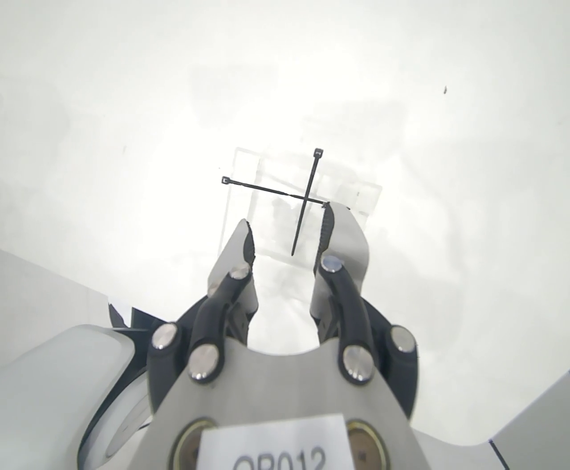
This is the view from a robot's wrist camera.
the point at (181, 204) distance from viewpoint: 19.0 cm
depth at the point at (241, 310): 7.6 cm
distance from camera to the point at (150, 264): 21.5 cm
the point at (64, 295) range from camera: 129.7 cm
the point at (266, 297) camera range: 20.1 cm
the point at (250, 100) or the point at (140, 281) farther away: the point at (140, 281)
point-to-point distance the point at (64, 295)–the point at (181, 204): 184.2 cm
3D distance between the point at (241, 310) and the point at (140, 281): 21.4 cm
